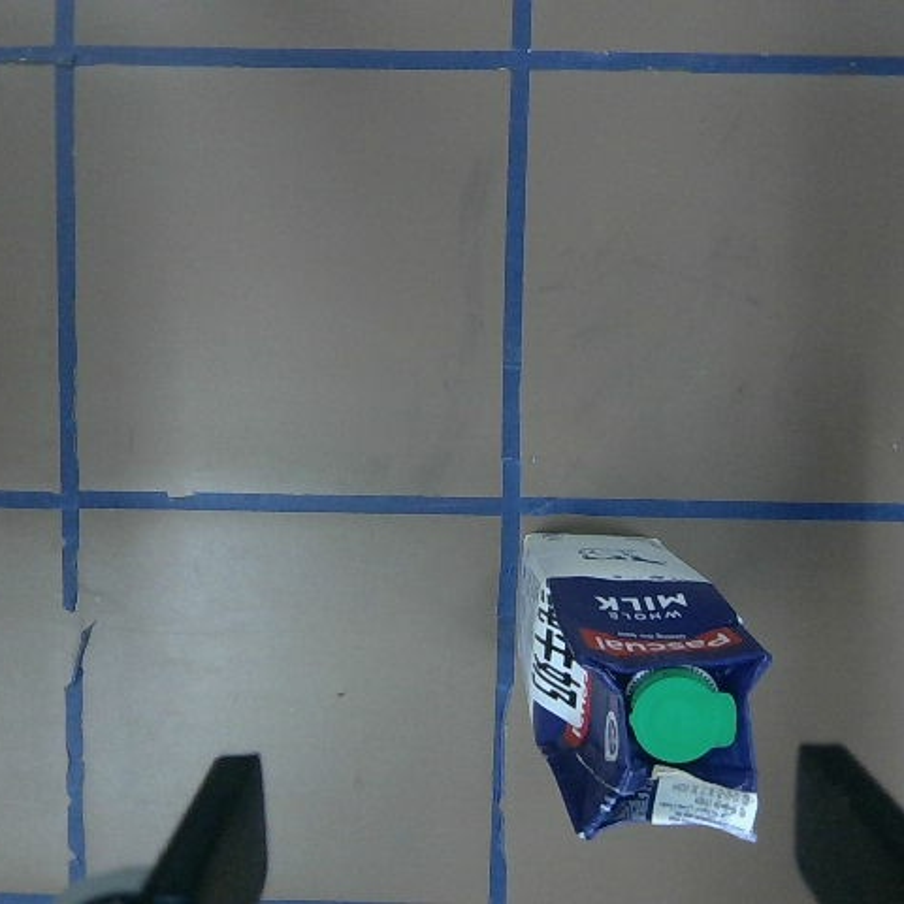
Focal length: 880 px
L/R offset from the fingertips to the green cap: 0.064m to the right
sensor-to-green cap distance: 0.297m
